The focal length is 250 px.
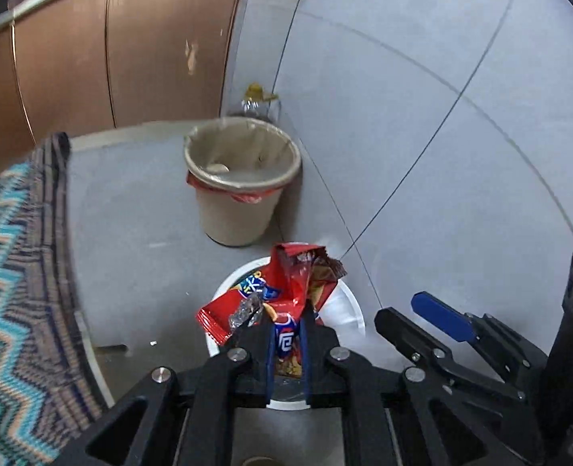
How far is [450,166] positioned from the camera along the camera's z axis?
0.221 m

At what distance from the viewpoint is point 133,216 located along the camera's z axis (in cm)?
66.6

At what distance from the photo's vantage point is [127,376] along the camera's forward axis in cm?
41.7

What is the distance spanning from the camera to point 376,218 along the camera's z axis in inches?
13.94

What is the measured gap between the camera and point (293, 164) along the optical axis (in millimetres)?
542

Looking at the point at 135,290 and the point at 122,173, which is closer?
the point at 135,290

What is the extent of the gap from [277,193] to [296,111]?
8.71 inches

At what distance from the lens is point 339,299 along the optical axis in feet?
1.312

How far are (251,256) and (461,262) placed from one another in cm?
55.9

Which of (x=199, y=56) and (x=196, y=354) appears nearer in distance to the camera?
(x=196, y=354)

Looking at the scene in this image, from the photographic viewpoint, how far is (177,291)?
0.579 meters

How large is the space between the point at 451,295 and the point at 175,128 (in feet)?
3.485

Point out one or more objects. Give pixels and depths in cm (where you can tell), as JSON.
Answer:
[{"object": "patterned cloth", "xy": [14, 285]}, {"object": "white bin", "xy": [347, 313], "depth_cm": 38.7}, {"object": "red snack wrapper", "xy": [287, 289], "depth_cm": 11.5}]

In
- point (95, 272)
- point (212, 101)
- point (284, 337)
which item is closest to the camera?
point (284, 337)

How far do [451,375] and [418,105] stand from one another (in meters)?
0.290

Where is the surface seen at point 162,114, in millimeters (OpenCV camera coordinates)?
(-494, -477, 814)

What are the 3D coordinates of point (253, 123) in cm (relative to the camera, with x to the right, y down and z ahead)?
(-8.7, -29.2, 61.1)

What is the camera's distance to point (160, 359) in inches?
18.45
